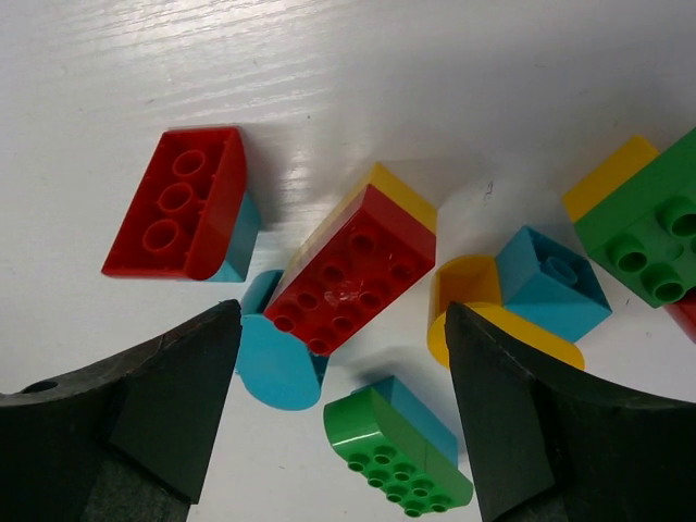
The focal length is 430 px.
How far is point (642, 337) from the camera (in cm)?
18.7
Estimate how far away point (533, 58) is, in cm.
13.2
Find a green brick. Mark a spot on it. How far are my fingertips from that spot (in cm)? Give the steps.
Where the fingertips would meet: at (341, 311), depth ≈ 14.9 cm
Green brick: at (381, 446), depth ≈ 20.2 cm
Ahead = object depth − fingertip depth = 20.2 − 14.9 = 5.3 cm
Right of the fingertips ≈ 1.7 cm
Down from the fingertips ≈ 7.1 cm
Distance = √(ahead² + right² + down²) = √(5.3² + 1.7² + 7.1²) = 9.0 cm
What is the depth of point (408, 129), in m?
0.152
